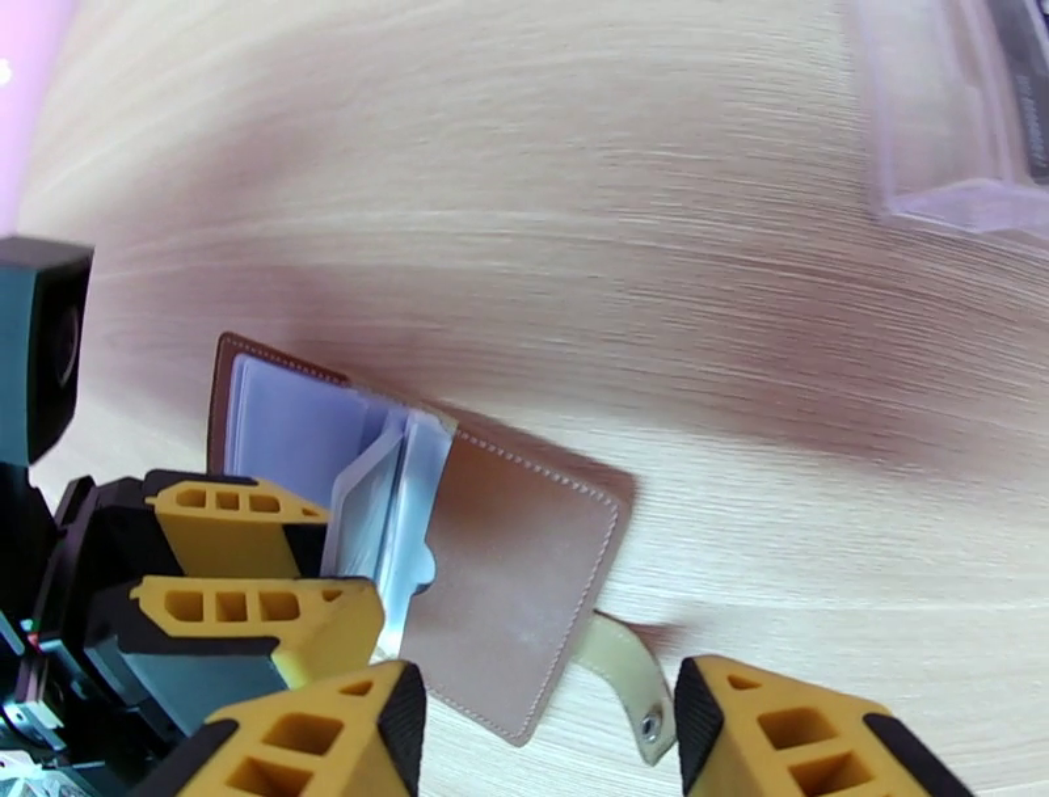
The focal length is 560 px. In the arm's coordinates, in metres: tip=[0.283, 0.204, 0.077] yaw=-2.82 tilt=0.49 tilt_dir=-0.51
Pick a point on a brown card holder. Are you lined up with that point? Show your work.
Brown card holder: at (522, 535)
Going straight down, the gripper lands at: (634, 550)
Error right in the picture ≈ -0.035 m
Error up in the picture ≈ 0.001 m
Picture right, in the arm's axes = (cos(yaw), sin(yaw)) = (cos(-2.82), sin(-2.82)) = (-0.949, -0.316)
Picture up, in the arm's axes = (-sin(yaw), cos(yaw)) = (0.316, -0.949)
Move = error right × picture right + error up × picture up = -0.035 × (-0.949, -0.316) + 0.001 × (0.316, -0.949) = (0.034, 0.010) m
New position = tip + move = (0.283, 0.204) + (0.034, 0.010) = (0.317, 0.214) m
Length of the move = √(0.034² + 0.010²) = 0.035 m
Lined up (within 0.02 m)? 0.035 ≥ 0.02, so no
